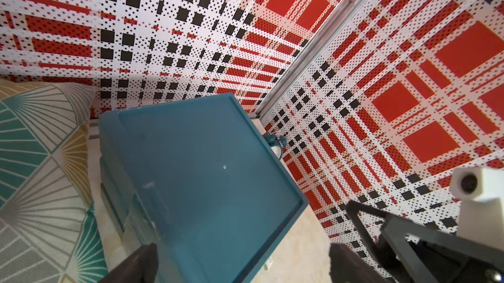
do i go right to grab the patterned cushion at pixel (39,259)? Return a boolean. false
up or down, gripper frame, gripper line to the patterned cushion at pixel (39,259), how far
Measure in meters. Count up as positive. -0.074
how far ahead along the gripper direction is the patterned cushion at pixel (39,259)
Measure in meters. 0.048
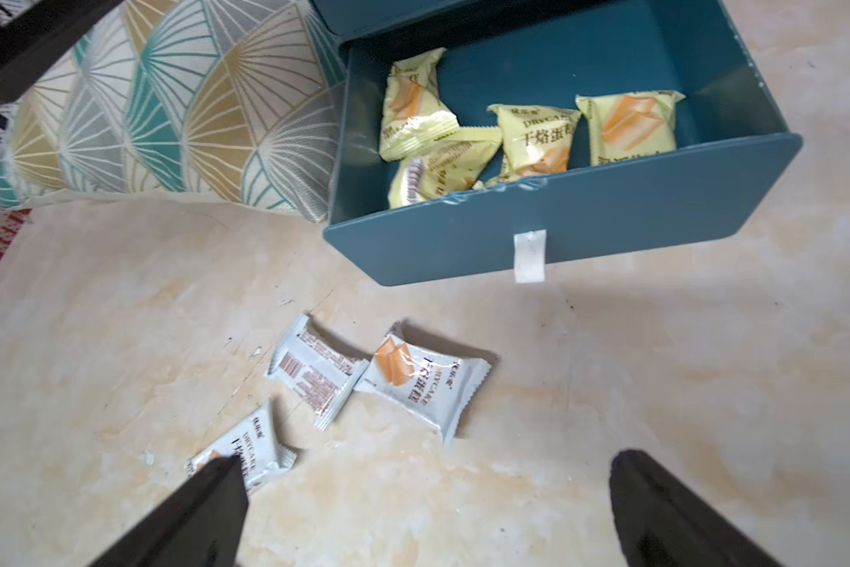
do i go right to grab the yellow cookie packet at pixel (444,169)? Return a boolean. true
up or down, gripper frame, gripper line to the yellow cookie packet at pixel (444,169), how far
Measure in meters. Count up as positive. 0.031
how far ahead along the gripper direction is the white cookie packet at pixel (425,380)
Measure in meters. 0.144
